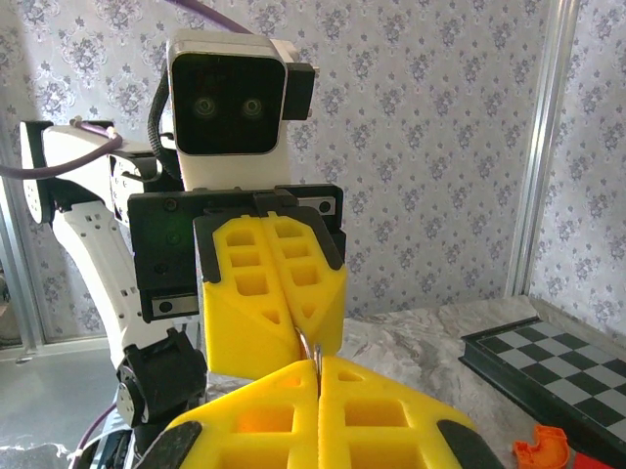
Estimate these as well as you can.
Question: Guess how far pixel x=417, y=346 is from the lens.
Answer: 0.676 meters

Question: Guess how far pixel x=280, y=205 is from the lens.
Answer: 0.168 meters

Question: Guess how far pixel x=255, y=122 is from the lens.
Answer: 0.160 meters

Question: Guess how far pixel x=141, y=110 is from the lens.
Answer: 0.630 meters

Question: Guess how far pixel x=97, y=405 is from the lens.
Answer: 0.533 meters

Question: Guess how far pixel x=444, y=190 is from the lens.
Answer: 0.815 meters

